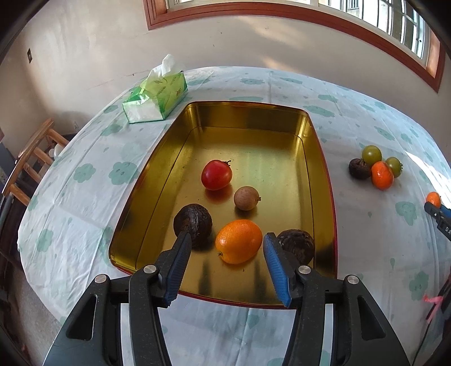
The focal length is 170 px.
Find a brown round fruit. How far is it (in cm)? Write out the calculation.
Location: (246, 198)
Endpoints: (236, 208), (255, 189)
Span in pixels = √((255 − 236)² + (208 − 189)²) = 27 px
True span ≈ 2.7 cm
Depth = focal length × true span ÷ span in pixels = 170 × 2.7 ÷ 27 = 17.0 cm
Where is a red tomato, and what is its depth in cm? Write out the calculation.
Location: (216, 174)
Endpoints: (201, 173), (232, 176)
Span in pixels = √((232 − 201)² + (176 − 173)²) = 31 px
True span ≈ 3.3 cm
Depth = focal length × true span ÷ span in pixels = 170 × 3.3 ÷ 31 = 18.1 cm
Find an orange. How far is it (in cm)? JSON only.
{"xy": [239, 241], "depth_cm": 13.2}
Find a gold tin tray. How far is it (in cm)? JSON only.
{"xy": [180, 146], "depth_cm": 23.3}
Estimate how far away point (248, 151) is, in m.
0.230
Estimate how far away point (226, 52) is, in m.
0.590
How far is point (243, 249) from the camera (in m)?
0.132
